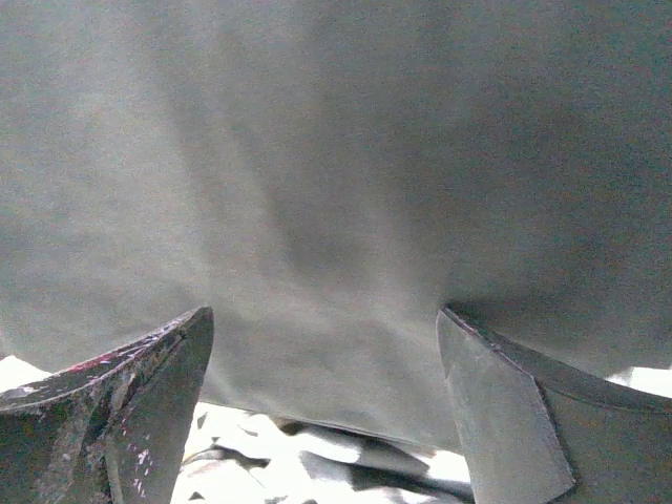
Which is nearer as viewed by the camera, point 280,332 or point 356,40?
point 356,40

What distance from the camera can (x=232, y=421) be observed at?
11.77 inches

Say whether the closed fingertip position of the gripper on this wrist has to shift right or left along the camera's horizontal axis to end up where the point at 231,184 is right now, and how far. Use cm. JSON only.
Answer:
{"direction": "left", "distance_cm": 3.4}

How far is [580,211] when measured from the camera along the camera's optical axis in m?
0.116

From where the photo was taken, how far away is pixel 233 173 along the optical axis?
0.481 feet

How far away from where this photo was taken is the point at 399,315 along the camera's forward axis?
15.8 cm

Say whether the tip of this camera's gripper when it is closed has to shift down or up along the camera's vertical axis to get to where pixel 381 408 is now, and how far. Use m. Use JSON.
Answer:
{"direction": "down", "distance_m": 0.053}

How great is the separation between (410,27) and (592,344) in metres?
0.112

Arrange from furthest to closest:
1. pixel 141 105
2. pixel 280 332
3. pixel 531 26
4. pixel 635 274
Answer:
1. pixel 280 332
2. pixel 141 105
3. pixel 635 274
4. pixel 531 26

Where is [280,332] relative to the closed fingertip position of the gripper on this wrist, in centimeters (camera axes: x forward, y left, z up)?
(3.7, 2.1, -1.4)

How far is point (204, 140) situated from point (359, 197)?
0.059m

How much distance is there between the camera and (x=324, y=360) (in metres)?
0.190

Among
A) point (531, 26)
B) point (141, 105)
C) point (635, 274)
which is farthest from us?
point (141, 105)

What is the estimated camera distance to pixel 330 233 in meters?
0.147

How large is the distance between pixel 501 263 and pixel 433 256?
2.1 centimetres

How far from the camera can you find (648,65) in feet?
0.312

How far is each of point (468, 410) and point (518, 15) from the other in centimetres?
10.2

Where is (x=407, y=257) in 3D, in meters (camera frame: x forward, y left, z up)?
(0.140, -0.024, -0.001)

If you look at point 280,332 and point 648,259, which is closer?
point 648,259

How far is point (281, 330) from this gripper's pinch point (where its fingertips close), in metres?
0.043

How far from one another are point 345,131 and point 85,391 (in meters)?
0.095

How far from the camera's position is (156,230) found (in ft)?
0.583

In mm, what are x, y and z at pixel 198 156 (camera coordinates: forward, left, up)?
(149, 50, 36)

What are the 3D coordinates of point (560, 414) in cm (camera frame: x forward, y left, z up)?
(7.0, -3.9, -2.7)

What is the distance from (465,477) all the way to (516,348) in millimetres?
162

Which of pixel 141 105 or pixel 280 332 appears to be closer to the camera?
pixel 141 105

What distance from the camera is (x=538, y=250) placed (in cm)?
12.5
